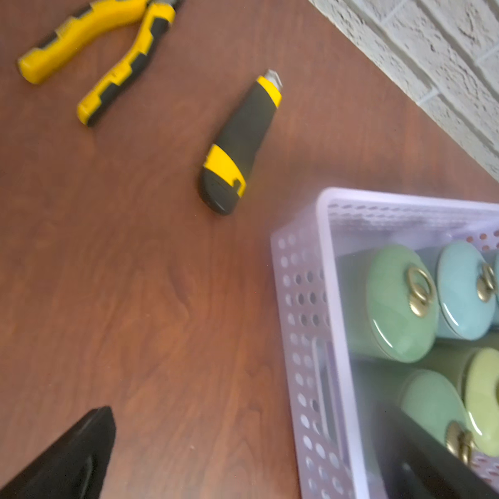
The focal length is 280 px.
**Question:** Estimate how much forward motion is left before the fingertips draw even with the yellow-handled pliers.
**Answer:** around 15.7 cm

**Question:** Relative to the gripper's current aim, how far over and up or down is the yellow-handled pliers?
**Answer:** left 12.9 cm, then up 11.4 cm

